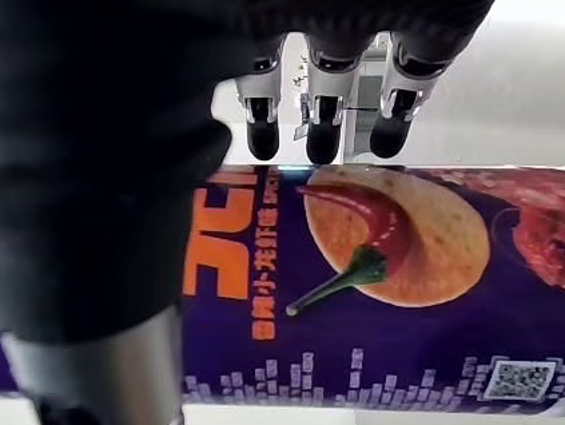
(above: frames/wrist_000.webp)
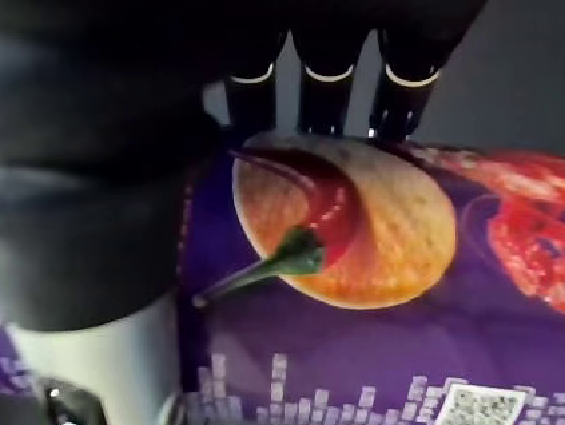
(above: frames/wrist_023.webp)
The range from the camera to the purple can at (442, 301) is 81 mm.
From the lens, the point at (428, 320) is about 81 mm away.
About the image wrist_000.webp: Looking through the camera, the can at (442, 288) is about 100 mm away.
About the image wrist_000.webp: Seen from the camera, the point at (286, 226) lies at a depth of 105 mm.
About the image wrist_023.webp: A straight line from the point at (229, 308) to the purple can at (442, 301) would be 43 mm long.
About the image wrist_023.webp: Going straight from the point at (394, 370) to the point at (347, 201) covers 36 mm.
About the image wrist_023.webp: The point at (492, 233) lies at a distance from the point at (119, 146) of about 75 mm.
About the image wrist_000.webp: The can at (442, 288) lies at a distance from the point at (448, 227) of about 16 mm.
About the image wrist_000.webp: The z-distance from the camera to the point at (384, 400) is 100 mm.
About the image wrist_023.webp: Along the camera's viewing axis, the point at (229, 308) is 79 mm out.
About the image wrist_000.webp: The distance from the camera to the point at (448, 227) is 107 mm.
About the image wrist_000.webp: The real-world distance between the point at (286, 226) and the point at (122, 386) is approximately 57 mm.
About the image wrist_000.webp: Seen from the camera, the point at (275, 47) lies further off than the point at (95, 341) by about 61 mm.
